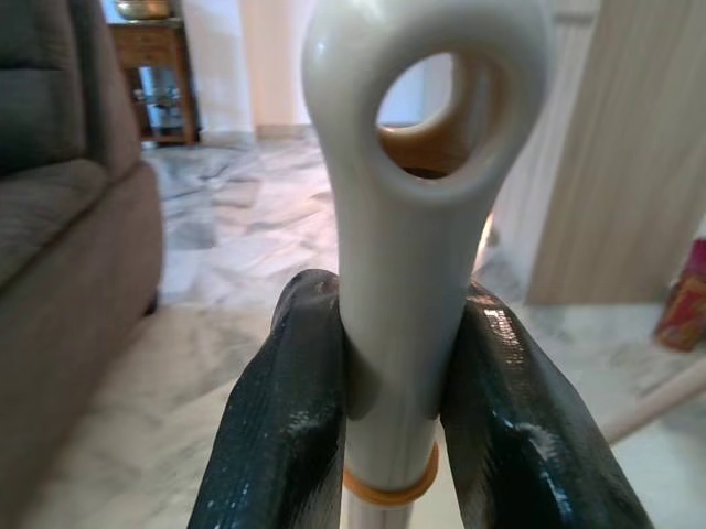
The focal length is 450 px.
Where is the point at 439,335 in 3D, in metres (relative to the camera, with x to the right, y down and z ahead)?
(0.013, 0.012, 0.070)

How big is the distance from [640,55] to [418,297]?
4.062 feet

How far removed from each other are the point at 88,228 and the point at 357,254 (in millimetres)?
938

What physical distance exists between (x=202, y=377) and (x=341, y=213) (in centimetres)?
110.8

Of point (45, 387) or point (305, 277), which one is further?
point (45, 387)

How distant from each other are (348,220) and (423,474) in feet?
0.215

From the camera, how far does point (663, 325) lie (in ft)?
3.870

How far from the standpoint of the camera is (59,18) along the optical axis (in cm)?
81.9

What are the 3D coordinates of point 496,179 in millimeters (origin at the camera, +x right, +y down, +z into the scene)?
(19, -11, 61)

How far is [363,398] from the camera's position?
0.080 m

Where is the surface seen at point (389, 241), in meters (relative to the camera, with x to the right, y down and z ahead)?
(0.005, -0.003, 0.060)

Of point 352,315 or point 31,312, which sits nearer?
point 352,315

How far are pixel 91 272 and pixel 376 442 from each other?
0.919 metres

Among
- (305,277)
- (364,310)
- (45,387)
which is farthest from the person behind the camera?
(45,387)

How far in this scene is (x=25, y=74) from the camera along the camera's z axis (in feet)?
2.608

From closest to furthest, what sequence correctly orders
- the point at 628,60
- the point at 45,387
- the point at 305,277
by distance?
the point at 305,277 → the point at 45,387 → the point at 628,60

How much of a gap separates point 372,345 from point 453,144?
0.033m

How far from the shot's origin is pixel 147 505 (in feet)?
2.668

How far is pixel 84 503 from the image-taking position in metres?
0.817

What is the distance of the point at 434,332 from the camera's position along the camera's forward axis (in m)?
0.069

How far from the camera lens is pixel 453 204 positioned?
58 millimetres

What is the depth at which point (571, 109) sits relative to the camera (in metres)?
1.076

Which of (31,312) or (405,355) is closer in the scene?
(405,355)
